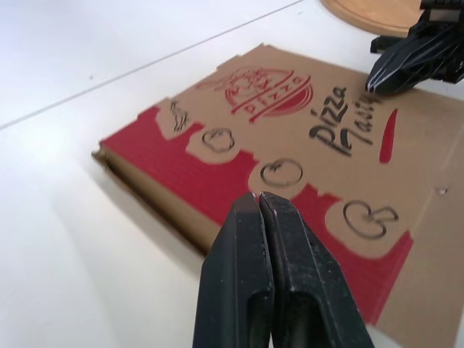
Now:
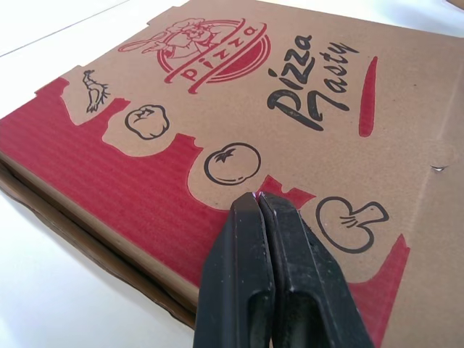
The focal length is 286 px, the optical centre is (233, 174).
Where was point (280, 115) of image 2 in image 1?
[319, 143]
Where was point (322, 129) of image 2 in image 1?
[350, 155]
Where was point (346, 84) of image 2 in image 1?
[371, 126]
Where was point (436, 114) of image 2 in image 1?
[440, 153]
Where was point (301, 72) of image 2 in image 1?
[337, 114]
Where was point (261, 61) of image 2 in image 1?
[305, 103]
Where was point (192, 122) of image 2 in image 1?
[252, 143]
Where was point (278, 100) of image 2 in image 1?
[318, 132]
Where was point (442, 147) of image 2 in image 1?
[442, 178]
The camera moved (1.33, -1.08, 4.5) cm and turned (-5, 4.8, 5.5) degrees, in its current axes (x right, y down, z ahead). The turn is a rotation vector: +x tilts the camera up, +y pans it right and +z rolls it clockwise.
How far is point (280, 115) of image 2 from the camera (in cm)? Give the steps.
Same point in image 1: (319, 143)
Lens distortion: small
Without the rotation = (319, 143) rotated by (5, -4.8, -5.5) degrees = (290, 111)
Shift in x = 290 - 280 = 10 px
Pixels from centre = 290 - 233 = 57 px
Depth = (focal length * move right - pixels from centre * move ahead) / shift = (286 * 1.33 - 57 * 4.5) / 10 = (380.38 - 256.5) / 10 = 123.88 / 10 = 12.4 cm
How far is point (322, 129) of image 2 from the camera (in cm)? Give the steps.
Same point in image 1: (350, 155)
Lens distortion: small
Without the rotation = (350, 155) rotated by (5, -4.8, -5.5) degrees = (321, 121)
Shift in y = 121 - 129 = -8 px, too small to triangulate
Depth: about 12.3 cm
